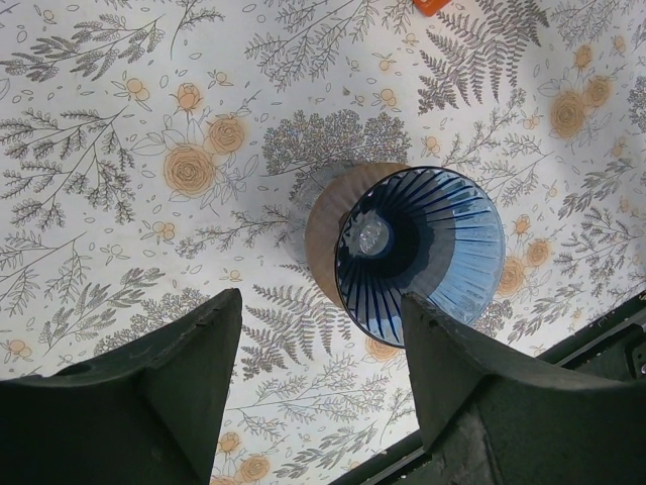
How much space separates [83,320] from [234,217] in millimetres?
146

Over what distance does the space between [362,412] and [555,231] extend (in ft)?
0.906

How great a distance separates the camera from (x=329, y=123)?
33.3 cm

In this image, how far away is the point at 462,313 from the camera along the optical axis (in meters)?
0.213

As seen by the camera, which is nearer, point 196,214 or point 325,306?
point 196,214

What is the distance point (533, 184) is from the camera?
1.297ft

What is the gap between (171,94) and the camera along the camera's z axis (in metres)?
0.299

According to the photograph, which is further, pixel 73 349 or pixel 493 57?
pixel 493 57

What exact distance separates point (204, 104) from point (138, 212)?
0.325 feet

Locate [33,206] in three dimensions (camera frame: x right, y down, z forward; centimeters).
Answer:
(-21.6, -2.9, 28.9)

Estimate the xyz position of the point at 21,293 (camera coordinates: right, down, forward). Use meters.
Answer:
(-0.232, 0.036, 0.298)

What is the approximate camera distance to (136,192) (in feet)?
1.001

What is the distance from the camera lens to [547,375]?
68 millimetres

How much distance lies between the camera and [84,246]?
303 mm

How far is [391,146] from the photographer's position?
350mm

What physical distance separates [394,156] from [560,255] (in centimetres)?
22.3

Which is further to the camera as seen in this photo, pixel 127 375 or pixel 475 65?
pixel 475 65
